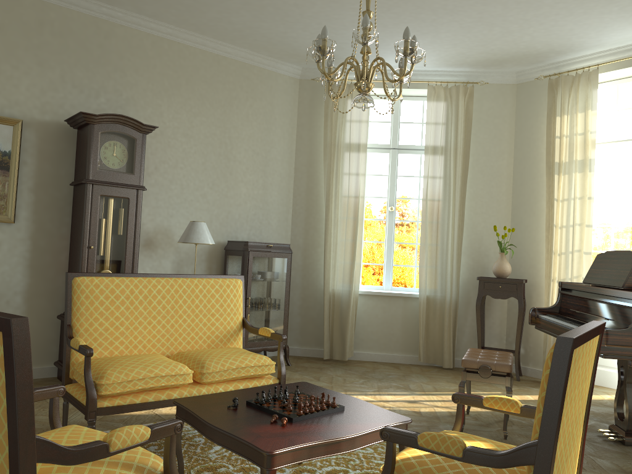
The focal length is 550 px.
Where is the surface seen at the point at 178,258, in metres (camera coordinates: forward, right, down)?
(5.94, -1.50, 0.24)

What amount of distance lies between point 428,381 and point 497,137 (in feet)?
10.1

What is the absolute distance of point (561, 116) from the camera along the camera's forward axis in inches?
237

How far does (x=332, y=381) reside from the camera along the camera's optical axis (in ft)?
18.2

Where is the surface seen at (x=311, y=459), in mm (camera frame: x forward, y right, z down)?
(2329, -17, 947)

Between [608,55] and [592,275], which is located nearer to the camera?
[592,275]

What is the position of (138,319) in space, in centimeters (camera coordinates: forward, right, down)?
(369, -119, 55)

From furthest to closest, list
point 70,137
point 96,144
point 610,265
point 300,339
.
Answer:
point 300,339 > point 70,137 > point 96,144 > point 610,265

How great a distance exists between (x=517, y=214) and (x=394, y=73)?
407 cm

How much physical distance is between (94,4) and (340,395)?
4.45 m

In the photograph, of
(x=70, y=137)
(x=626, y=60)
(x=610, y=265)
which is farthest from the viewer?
(x=626, y=60)

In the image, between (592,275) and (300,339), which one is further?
(300,339)

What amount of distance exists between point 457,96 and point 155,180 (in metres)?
3.65

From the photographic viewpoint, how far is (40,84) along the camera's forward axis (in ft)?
16.6

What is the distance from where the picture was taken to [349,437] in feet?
7.96

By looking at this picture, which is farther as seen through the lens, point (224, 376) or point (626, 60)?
point (626, 60)

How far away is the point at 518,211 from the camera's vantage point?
21.6 feet

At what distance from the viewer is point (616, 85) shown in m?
6.10

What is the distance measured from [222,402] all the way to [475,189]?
15.7ft

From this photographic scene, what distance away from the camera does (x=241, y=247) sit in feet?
19.4

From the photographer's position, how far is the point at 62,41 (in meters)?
5.18

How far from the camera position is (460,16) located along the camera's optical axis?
5185 millimetres

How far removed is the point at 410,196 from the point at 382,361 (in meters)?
2.12
